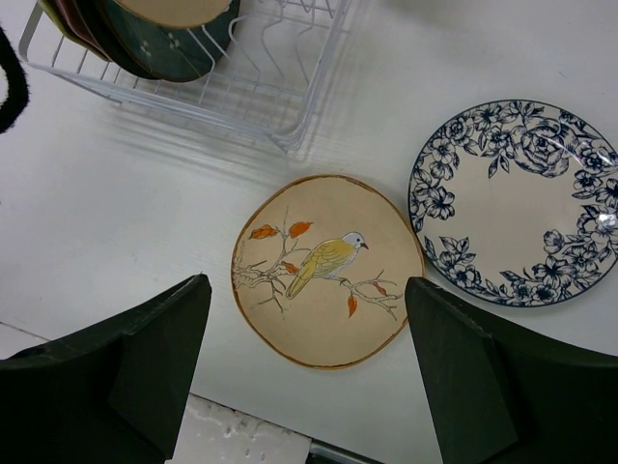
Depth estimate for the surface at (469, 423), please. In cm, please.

9.0 centimetres

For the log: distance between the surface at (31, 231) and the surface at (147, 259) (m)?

0.164 metres

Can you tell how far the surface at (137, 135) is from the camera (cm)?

47.4 centimetres

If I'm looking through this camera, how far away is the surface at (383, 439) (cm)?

38.7 centimetres

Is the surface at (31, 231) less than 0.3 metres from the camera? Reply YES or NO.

NO

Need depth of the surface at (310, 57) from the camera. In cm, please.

45.9 centimetres

